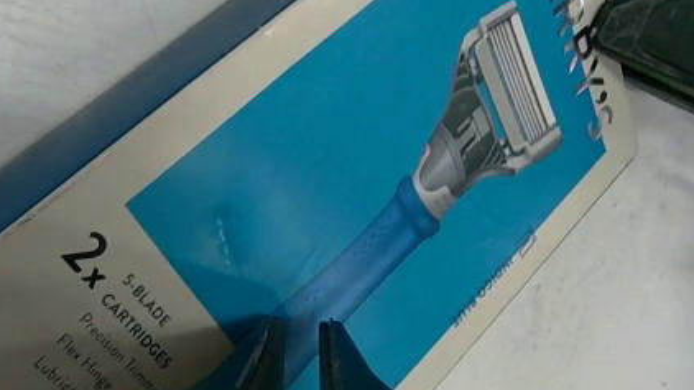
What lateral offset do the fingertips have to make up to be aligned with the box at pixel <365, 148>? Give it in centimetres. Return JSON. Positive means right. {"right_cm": 1.4}
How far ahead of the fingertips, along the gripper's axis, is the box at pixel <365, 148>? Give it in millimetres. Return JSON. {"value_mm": 32}
